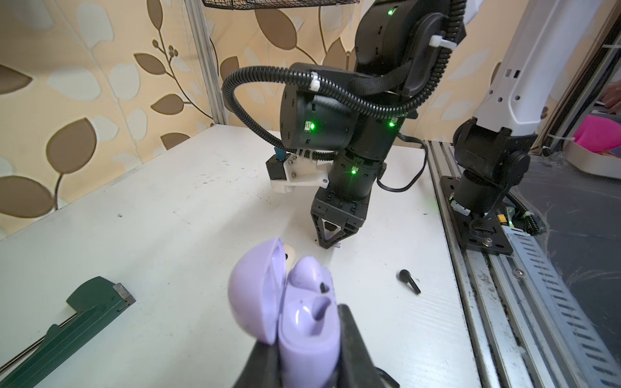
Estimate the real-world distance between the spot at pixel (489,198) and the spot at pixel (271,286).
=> 39.3cm
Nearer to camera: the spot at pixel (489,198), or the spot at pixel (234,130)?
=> The spot at pixel (489,198)
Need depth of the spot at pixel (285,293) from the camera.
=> 8.4cm
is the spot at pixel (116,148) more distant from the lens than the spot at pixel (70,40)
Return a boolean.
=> True
